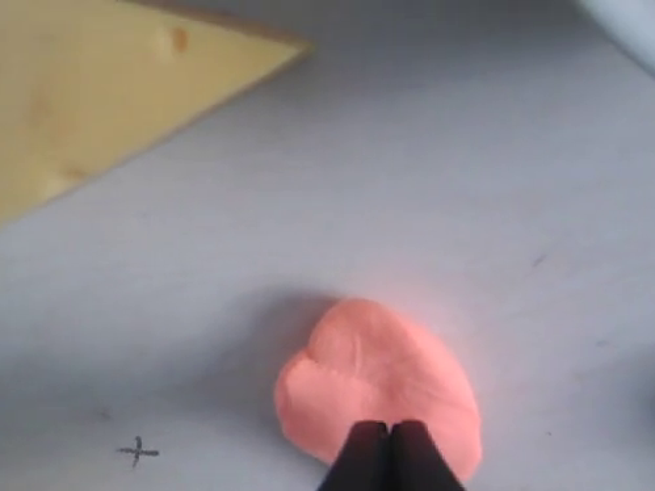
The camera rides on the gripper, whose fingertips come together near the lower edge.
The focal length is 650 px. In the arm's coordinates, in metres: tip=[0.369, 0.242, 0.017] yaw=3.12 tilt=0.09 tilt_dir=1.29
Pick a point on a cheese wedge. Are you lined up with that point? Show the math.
Cheese wedge: at (78, 84)
Going straight down, the gripper lands at: (392, 408)
Offset right in the picture ≈ -0.051 m
Offset up in the picture ≈ 0.066 m
Picture right, in the arm's axes = (cos(yaw), sin(yaw)) = (cos(3.12), sin(3.12)) = (-1.000, 0.022)
Picture up, in the arm's axes = (-sin(yaw), cos(yaw)) = (-0.022, -1.000)
Move = offset right · picture right + offset up · picture up = -0.051 · (-1.000, 0.022) + 0.066 · (-0.022, -1.000) = (0.050, -0.067) m
New position = tip + move = (0.369, 0.242) + (0.050, -0.067) = (0.419, 0.175) m
Length of the move = √(0.050² + (-0.067)²) = 0.084 m
Lined up (within 0.02 m)? 0.084 ≥ 0.02, so no
